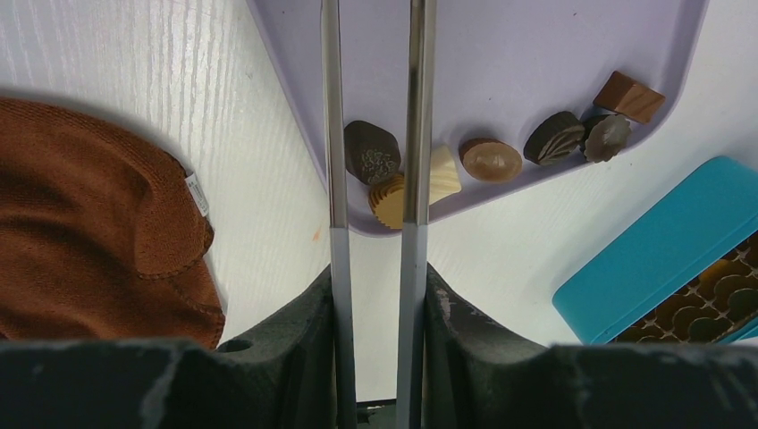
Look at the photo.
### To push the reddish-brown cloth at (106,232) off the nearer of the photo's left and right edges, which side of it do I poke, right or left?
Right

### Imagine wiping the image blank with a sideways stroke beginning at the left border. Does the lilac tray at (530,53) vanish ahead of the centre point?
No

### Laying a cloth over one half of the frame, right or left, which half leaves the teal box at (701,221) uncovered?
Left

